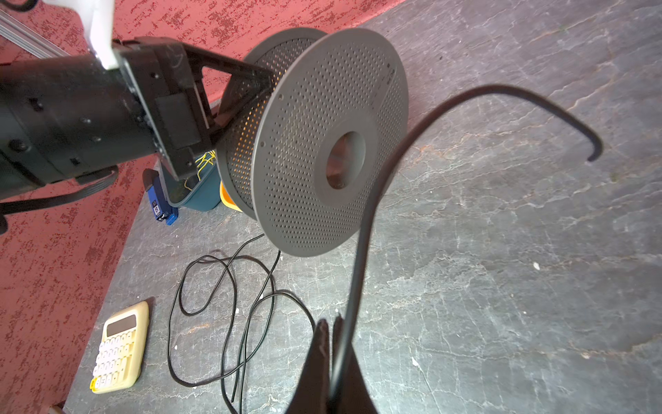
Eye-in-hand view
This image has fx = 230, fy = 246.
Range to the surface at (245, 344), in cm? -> 32.4 cm.
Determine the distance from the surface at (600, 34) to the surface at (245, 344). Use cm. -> 54.3 cm.
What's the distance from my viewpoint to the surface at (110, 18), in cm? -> 11.7 cm.
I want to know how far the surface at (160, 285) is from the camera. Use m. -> 0.477 m.
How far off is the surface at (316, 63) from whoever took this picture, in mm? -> 156 mm.
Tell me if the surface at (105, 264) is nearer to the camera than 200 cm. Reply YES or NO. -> YES.
